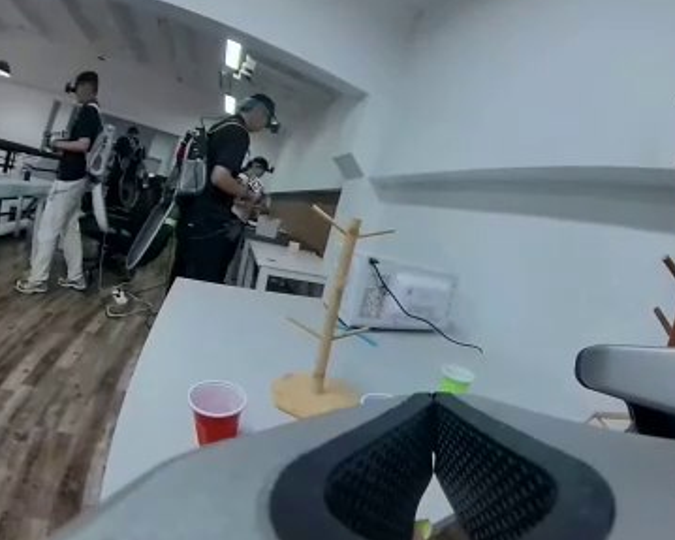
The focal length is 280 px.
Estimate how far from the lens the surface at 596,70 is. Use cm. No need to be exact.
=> I'd say 60 centimetres.
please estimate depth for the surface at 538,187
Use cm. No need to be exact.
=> Depth: 93 centimetres.
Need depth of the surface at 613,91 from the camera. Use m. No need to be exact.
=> 0.55 metres from the camera.
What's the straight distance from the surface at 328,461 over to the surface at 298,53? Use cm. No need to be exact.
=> approx 235 centimetres
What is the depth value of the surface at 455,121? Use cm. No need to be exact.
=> Approximately 129 centimetres.
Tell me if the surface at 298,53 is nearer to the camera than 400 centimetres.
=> Yes.
